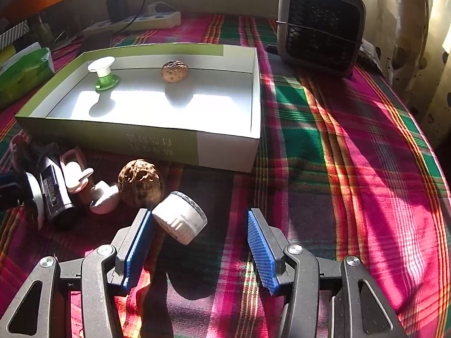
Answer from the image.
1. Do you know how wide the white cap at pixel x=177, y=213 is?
2.6 centimeters
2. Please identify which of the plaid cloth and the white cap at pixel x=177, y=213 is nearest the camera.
The white cap
